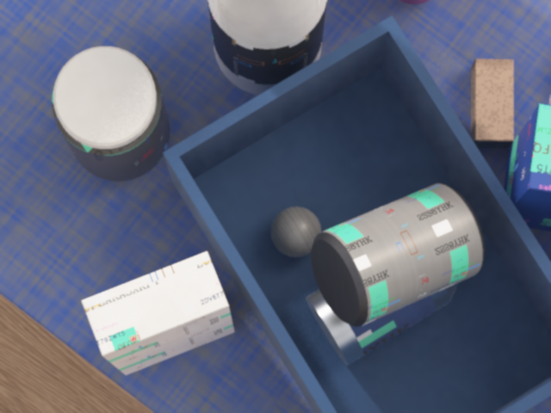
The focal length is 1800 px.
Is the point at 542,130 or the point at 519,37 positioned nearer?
the point at 542,130

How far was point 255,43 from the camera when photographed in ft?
4.235

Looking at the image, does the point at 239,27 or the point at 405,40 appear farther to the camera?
the point at 405,40

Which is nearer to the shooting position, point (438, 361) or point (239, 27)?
point (239, 27)

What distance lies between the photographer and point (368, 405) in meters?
1.414

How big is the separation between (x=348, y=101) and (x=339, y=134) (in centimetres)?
2.9

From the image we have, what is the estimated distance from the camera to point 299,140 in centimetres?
144.8

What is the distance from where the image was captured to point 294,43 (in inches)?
51.45

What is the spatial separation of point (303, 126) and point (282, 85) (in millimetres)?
118

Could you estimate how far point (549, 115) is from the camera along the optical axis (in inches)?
50.50

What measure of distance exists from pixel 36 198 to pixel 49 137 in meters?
0.051

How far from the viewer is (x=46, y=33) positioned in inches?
57.66

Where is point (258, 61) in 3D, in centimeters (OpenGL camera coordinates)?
(-1.3, 10.8, -134.3)

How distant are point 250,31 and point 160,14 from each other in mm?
222

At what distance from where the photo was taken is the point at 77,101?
131.4cm

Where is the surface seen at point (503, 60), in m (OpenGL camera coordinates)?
(0.181, 0.116, -1.430)

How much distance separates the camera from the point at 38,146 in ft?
4.755

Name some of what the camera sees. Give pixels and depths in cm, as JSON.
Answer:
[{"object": "box", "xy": [492, 102], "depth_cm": 142.4}, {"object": "can", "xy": [397, 254], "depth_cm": 128.4}]
